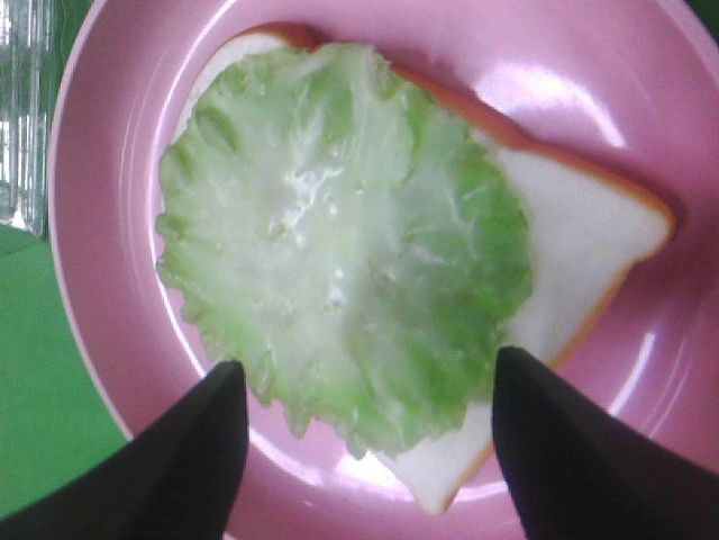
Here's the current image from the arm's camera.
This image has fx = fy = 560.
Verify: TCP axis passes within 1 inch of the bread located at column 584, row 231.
No
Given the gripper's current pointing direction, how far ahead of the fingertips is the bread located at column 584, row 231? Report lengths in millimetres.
About 21 millimetres
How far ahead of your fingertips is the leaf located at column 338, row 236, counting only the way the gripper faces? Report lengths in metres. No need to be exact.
About 0.04 metres
